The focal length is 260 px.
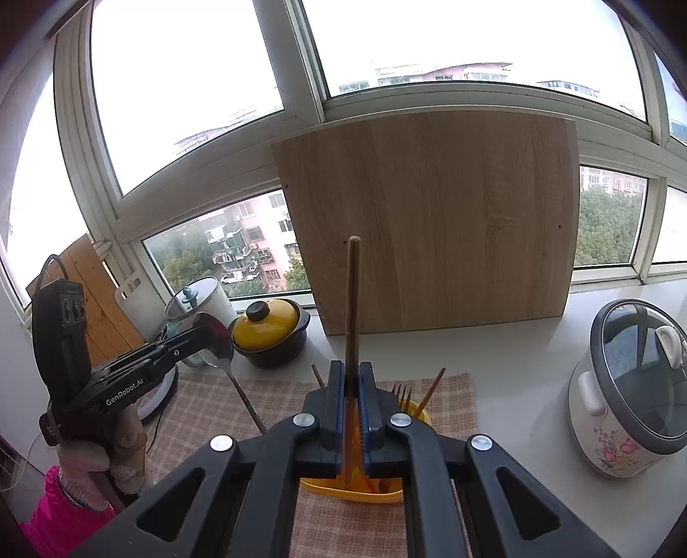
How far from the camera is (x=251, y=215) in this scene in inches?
23.35

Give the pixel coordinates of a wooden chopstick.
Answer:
(352,300)

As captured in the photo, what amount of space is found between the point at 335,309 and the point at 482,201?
0.355m

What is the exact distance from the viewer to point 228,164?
442mm

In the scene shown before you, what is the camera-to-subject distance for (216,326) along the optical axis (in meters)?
0.210

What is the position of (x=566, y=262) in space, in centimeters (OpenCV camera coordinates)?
(44.0, -7.3, 38.7)

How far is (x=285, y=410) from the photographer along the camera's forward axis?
44.9 cm

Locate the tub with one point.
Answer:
[338, 486]

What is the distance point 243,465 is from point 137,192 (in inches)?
30.50

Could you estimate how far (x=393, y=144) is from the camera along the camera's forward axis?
1.184 ft

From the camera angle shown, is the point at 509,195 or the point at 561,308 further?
the point at 561,308

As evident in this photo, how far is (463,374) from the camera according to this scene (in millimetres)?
417

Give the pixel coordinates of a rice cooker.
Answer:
(631, 386)

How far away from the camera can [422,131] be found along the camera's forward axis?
0.339 metres

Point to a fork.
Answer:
[401, 393]

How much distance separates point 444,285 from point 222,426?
20.23 inches

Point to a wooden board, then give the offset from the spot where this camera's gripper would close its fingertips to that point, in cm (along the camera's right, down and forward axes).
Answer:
[429, 223], offset (14.1, -16.3, 28.9)

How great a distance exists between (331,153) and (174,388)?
0.638 m

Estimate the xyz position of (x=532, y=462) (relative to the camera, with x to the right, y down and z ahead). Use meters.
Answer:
(0.275, 0.241, 0.257)

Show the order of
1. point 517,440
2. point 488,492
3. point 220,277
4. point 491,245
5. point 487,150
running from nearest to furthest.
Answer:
point 488,492 → point 517,440 → point 487,150 → point 491,245 → point 220,277

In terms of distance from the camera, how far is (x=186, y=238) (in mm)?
657

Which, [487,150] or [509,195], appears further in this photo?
[509,195]
